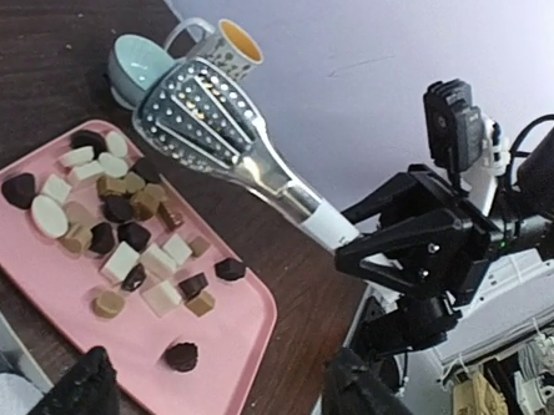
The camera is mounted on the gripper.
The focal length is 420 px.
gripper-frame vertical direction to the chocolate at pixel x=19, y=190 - down
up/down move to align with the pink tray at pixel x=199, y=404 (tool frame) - down by 25.6 cm
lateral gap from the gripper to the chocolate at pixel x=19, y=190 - left by 16.8 cm
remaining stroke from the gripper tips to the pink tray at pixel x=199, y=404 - 14.6 cm
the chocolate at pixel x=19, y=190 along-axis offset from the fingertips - 21.8 cm
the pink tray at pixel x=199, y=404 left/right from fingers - left by 1.9 cm
